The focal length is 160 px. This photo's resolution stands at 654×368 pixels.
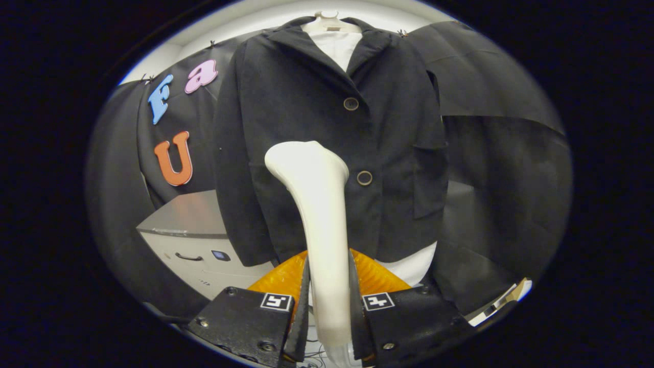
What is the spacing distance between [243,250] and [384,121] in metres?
0.33

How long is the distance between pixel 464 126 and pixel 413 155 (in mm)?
624

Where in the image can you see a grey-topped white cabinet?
(190, 240)

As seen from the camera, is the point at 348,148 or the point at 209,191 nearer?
the point at 348,148

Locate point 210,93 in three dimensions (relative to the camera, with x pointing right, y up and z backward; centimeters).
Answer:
(-56.2, 48.9, -47.4)

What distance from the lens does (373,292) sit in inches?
2.84

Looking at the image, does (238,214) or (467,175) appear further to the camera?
(467,175)

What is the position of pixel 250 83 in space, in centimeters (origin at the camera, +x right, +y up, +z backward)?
(-13.3, 19.2, -19.0)

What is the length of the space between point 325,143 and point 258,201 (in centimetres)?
13.9

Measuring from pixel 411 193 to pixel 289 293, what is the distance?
23.9 centimetres

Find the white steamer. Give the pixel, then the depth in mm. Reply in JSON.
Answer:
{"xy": [322, 219], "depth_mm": 125}

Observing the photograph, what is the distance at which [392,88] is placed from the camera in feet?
0.70

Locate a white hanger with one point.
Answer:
(329, 21)

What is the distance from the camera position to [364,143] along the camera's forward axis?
8.72 inches

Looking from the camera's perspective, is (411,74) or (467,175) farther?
(467,175)

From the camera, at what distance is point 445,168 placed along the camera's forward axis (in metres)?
0.25

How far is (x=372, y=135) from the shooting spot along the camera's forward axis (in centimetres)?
22.4

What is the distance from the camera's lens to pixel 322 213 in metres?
0.13

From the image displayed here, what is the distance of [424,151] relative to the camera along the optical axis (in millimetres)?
238

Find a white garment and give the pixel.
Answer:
(336, 47)

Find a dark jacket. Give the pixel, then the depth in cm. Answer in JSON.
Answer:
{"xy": [327, 143], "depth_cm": 21.8}

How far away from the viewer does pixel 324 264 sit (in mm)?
109
